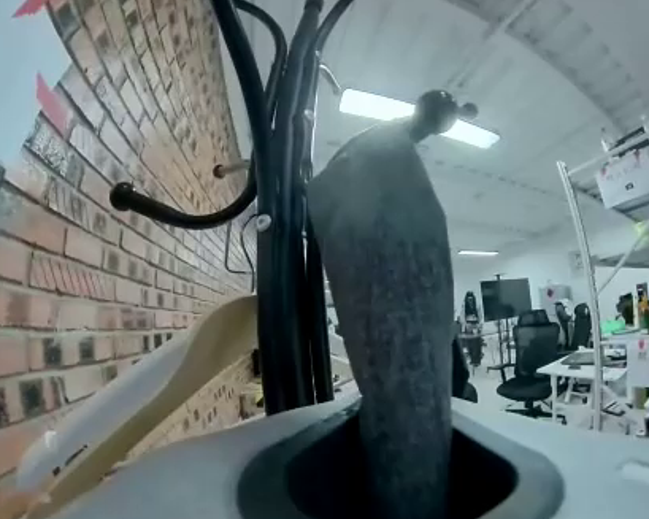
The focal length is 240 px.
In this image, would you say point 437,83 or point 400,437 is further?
point 437,83

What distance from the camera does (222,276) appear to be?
4.639ft

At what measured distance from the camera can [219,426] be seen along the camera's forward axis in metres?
1.040

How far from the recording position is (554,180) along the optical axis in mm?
2202

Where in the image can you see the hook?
(437, 113)

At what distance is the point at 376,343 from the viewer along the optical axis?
0.241 ft

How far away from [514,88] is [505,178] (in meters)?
1.496

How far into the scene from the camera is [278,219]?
0.571 ft

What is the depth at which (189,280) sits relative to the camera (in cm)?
95.8

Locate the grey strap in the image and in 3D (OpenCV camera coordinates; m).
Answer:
(383,297), at (0.019, 0.012, 0.075)

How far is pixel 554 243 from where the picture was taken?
3282 millimetres

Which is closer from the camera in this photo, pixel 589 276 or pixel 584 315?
pixel 589 276

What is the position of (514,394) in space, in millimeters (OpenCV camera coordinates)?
(1540, 1145, 1386)

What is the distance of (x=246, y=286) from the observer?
201.8cm

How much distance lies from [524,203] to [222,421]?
14.559ft

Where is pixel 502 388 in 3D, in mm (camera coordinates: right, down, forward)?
(1560, 1182, 1577)

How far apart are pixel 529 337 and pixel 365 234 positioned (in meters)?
2.612

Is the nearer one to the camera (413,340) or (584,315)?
(413,340)

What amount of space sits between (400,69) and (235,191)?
1.388 metres
